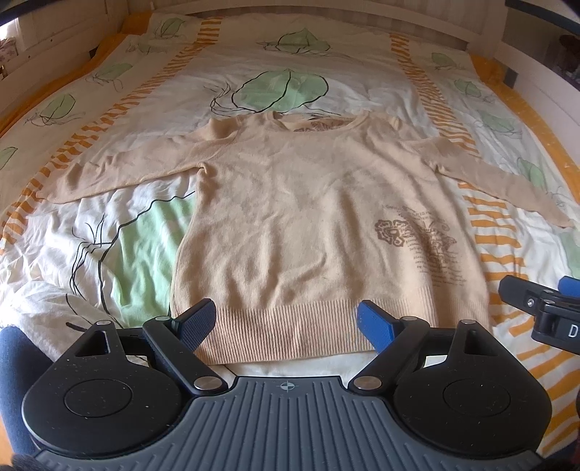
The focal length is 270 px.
Between the spot at <136, 223> and the spot at <382, 95>, which is at greater depth? -> The spot at <382, 95>.
what is distance of the beige knit sweater at <311, 225> to the camera
Give it in centimeters. -> Around 31.0 cm.
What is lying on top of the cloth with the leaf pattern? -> A knitted sweater
Estimate the camera's range to the spot at <443, 167>. Give it in centimeters. -> Around 38.5 cm.
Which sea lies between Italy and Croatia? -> The Adriatic Sea
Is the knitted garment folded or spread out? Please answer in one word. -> Spread
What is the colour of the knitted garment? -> The knitted garment is beige.
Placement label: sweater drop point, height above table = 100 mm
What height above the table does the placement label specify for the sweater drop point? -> The label specifies a height of 100 mm.
